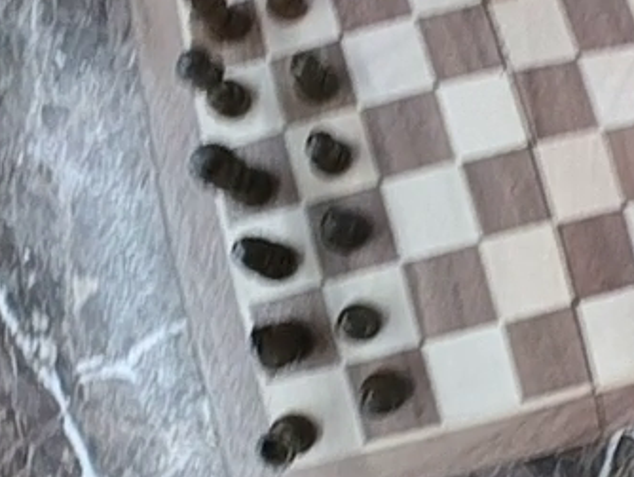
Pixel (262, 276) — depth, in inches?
Looks like 9 inches.
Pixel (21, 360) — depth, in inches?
Looks like 11 inches.
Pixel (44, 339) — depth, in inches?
Looks like 11 inches.
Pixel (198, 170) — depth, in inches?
Looks like 8 inches.
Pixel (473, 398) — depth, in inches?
Looks like 9 inches.
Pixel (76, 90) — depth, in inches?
Looks like 12 inches.
